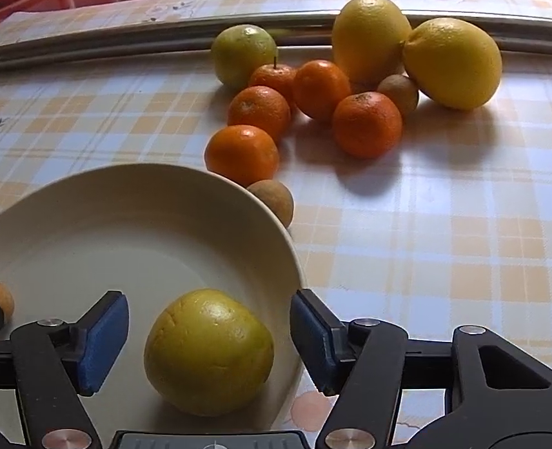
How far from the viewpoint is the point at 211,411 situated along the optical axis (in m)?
0.163

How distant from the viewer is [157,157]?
11.88 inches

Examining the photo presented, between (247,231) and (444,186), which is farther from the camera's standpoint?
(444,186)

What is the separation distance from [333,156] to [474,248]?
100 millimetres

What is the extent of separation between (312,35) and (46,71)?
0.266 metres

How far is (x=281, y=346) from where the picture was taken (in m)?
0.187

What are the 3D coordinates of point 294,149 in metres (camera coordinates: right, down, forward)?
(0.011, -0.045, 0.289)

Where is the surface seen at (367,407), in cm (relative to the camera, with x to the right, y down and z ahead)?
(1.5, 2.8, 7.0)

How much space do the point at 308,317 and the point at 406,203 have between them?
5.80 inches

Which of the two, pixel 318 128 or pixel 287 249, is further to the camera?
pixel 318 128

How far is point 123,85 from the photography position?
1.226 ft

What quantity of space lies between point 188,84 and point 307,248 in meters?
0.188

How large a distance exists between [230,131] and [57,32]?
369 mm

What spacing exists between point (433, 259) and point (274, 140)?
0.117m

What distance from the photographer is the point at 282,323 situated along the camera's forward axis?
0.638ft

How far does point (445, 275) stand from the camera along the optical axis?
0.706 feet

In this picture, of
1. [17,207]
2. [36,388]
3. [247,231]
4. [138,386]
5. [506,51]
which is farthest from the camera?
[506,51]

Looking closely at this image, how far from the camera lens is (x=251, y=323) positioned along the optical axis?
167 millimetres

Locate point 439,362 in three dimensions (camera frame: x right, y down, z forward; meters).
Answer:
(0.033, 0.028, 0.090)

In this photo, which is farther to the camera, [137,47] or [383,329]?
[137,47]

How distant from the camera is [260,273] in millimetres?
218

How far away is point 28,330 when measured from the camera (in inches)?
3.50

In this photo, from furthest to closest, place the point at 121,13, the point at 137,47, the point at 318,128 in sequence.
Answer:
the point at 121,13 > the point at 137,47 > the point at 318,128
